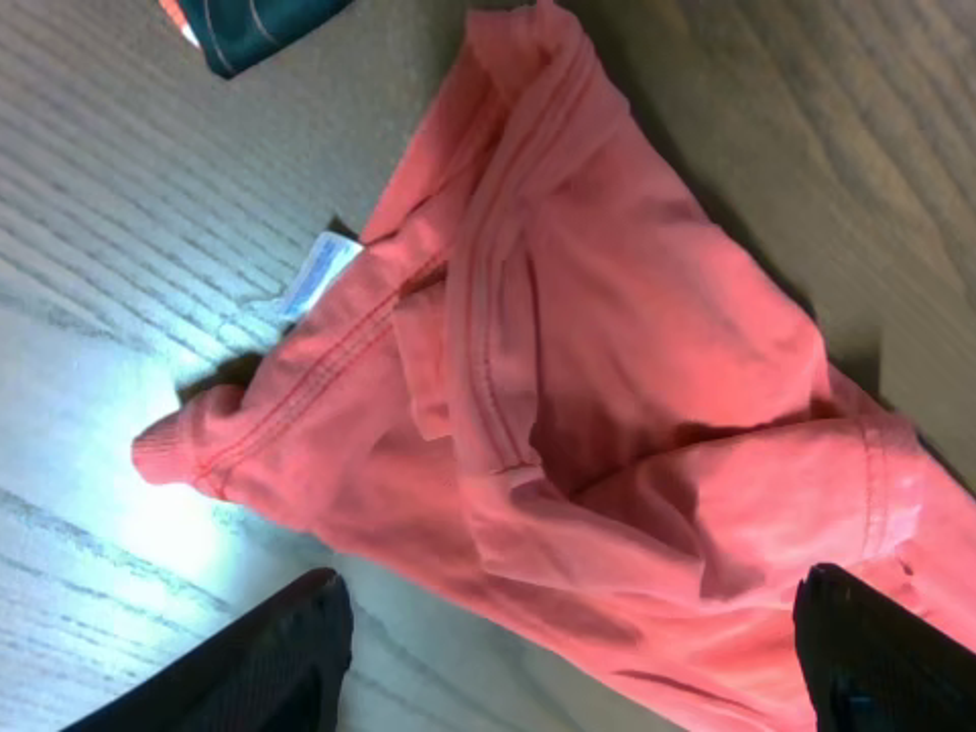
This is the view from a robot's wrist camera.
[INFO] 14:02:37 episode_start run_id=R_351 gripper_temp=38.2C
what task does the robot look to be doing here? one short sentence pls It looks like it's handling a crumpled garment on a table, maybe to pick it up or fold it.
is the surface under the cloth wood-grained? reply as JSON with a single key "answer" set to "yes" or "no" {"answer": "yes"}
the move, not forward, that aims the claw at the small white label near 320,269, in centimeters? 8.0cm to the left, then 0.8cm up
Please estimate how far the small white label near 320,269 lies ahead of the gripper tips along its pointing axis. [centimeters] ~13.2cm
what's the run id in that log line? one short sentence The run id is R_351.
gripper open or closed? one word Open
